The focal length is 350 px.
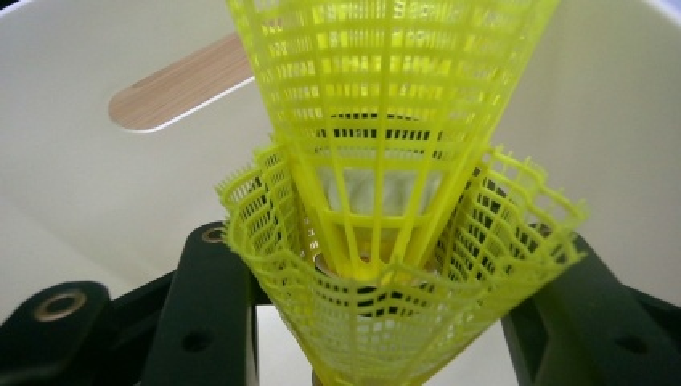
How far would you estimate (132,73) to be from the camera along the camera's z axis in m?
0.13

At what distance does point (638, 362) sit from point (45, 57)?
0.535 feet

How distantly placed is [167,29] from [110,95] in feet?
0.11

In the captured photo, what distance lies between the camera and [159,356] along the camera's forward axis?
50 mm

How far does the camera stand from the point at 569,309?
0.190 ft

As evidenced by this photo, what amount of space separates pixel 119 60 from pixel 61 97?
24mm

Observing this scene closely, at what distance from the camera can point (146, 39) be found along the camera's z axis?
120 millimetres

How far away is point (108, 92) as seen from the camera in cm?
12.7

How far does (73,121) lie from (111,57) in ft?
0.10

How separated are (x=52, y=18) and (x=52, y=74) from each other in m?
0.02

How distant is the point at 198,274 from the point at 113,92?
3.92 inches

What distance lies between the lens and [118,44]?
0.382 feet

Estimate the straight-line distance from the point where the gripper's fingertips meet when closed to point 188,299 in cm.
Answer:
6.5

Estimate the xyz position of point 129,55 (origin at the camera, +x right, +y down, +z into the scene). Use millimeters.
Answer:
(-74, -48, 121)

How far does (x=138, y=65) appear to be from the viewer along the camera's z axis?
0.12m

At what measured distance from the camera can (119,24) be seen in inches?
4.42

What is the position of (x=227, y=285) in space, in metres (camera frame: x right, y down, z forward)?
(-0.021, 0.017, 0.064)

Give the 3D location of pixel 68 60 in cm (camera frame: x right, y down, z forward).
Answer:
(-8.9, -4.3, 11.3)

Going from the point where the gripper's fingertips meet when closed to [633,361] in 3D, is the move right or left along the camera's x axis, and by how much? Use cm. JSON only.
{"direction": "right", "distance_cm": 3.3}

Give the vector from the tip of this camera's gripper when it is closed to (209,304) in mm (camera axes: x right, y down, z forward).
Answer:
(-32, 17, -53)

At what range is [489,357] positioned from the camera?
0.594ft
